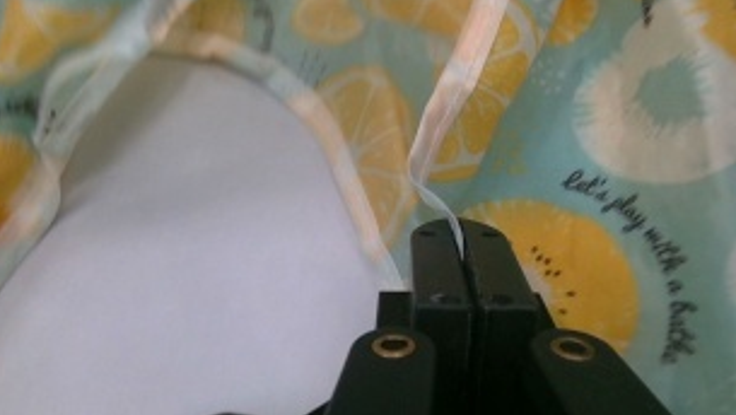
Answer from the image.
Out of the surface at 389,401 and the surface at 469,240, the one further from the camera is the surface at 469,240.
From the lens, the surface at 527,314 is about 2.9 inches away.
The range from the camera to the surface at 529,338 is 2.9 inches.
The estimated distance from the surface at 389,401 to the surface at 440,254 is 1.5 inches.
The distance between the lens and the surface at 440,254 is 3.6 inches.
